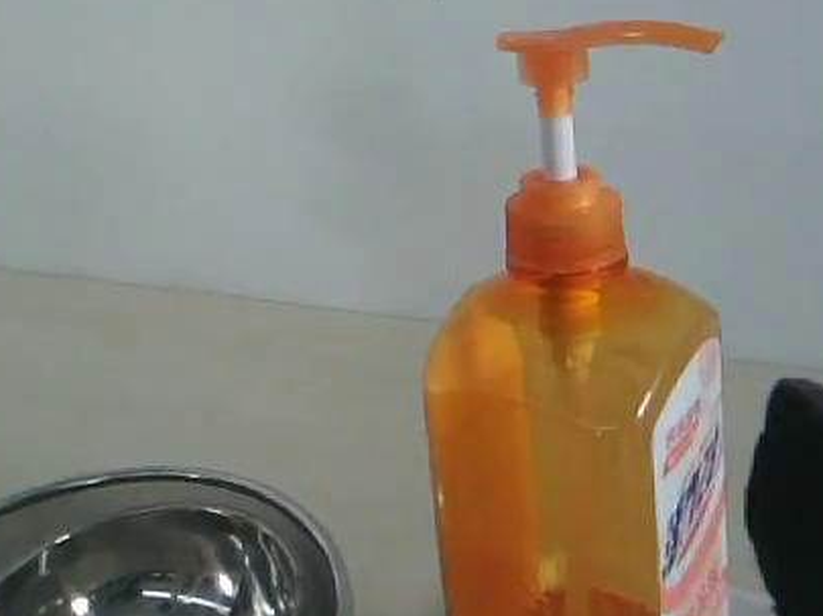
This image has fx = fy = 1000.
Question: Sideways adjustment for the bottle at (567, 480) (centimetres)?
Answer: 6.1 cm to the right

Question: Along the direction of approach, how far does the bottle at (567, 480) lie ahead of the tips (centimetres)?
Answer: 13.3 cm

